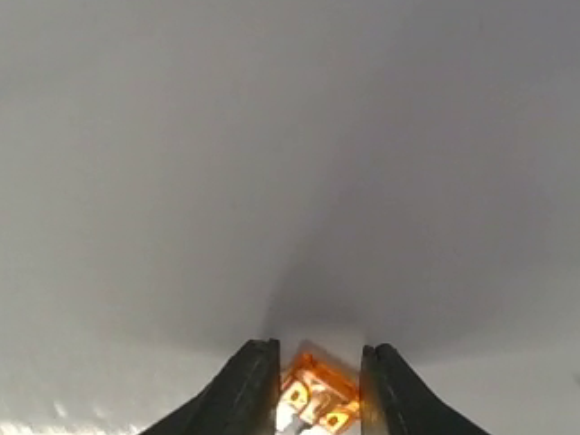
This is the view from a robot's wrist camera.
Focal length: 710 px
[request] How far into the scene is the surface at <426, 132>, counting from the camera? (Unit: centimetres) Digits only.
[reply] 13.6
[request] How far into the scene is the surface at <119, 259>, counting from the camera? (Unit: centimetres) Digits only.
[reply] 14.4
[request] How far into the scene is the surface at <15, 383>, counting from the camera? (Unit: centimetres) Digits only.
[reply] 15.2
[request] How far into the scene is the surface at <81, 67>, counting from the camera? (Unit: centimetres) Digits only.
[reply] 13.3
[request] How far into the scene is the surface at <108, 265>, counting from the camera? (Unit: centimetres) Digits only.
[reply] 14.4
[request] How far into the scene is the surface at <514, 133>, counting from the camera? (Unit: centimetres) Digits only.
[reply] 13.6
